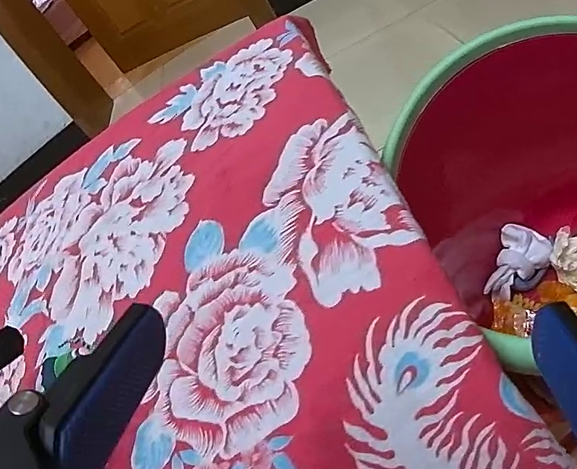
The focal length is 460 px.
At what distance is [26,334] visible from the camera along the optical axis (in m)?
0.33

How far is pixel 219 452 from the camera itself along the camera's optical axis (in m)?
0.20

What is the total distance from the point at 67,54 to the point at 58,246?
5.787 ft

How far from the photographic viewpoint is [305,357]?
205 millimetres

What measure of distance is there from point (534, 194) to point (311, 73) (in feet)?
0.80

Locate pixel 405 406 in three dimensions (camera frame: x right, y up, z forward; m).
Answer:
(0.045, -0.070, 0.171)

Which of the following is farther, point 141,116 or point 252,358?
point 141,116

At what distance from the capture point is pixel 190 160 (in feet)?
1.13

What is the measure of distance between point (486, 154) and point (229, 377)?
26.9 centimetres

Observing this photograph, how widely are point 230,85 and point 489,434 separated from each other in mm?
340

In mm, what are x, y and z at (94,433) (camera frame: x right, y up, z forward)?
(-40, -41, 80)

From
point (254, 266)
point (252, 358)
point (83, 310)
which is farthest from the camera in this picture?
point (83, 310)

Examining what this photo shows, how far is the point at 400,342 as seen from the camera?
18.7 centimetres

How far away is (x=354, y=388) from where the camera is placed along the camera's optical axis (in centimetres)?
18.5

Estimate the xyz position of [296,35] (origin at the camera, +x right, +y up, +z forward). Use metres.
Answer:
(0.004, 0.179, 0.386)

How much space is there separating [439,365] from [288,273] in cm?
9.5

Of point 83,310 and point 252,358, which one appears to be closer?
point 252,358

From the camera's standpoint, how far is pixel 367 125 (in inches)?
43.42

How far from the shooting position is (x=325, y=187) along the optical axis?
0.849ft

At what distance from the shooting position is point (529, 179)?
377mm

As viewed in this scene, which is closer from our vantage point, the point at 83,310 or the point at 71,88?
the point at 83,310

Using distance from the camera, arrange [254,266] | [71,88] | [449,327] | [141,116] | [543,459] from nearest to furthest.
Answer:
[543,459], [449,327], [254,266], [141,116], [71,88]

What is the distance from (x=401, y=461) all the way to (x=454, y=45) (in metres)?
1.21
